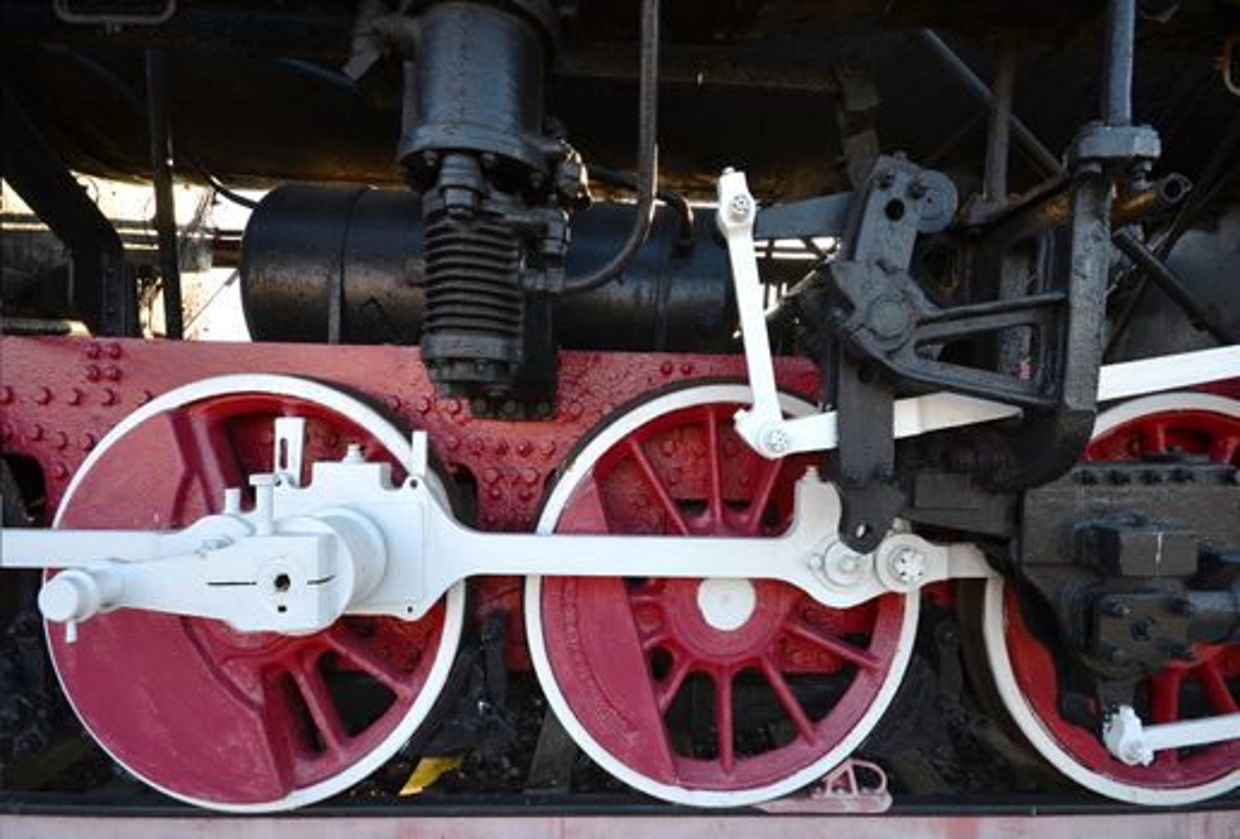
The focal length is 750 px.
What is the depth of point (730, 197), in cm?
203.3
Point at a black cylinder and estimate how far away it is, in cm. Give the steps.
Pixel: (394, 276)
Edges: (241, 262), (797, 276)
Apparent span = √((797 - 241)² + (276 - 262)²) = 556 px
True span ≈ 197.4 cm
Depth = focal length · true span / apparent span = 750 · 197.4 / 556 = 266.3 cm
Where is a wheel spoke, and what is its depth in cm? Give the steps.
Pixel: (713, 468)
Edges: (711, 406), (718, 523)
Apparent span = √((718 - 711)² + (523 - 406)²) = 117 px
True span ≈ 38.8 cm
Depth = focal length · true span / apparent span = 750 · 38.8 / 117 = 248.7 cm
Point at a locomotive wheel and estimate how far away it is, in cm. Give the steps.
Pixel: (226, 674)
Edges: (188, 387), (284, 809)
Apparent span = √((284 - 188)² + (809 - 387)²) = 433 px
True span ≈ 134.5 cm
Depth = focal length · true span / apparent span = 750 · 134.5 / 433 = 233.0 cm
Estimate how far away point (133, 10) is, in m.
2.274
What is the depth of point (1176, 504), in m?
2.307
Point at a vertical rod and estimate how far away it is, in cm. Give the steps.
Pixel: (164, 190)
Edges: (154, 51), (176, 339)
Apparent span = √((176 - 154)² + (339 - 51)²) = 289 px
True span ≈ 104.5 cm
Depth = focal length · true span / apparent span = 750 · 104.5 / 289 = 271.2 cm
